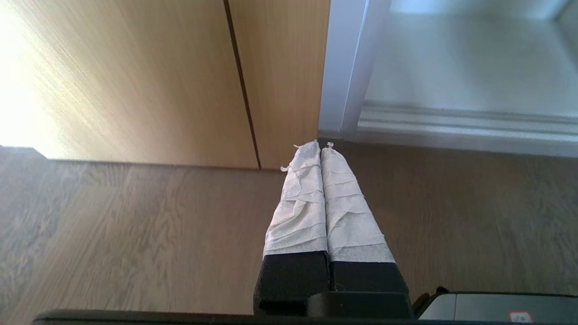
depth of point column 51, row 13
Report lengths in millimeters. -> 474
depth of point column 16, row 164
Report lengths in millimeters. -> 911
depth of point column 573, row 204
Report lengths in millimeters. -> 795
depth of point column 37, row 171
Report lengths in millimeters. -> 893
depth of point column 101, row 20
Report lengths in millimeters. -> 476
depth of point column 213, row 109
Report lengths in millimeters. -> 644
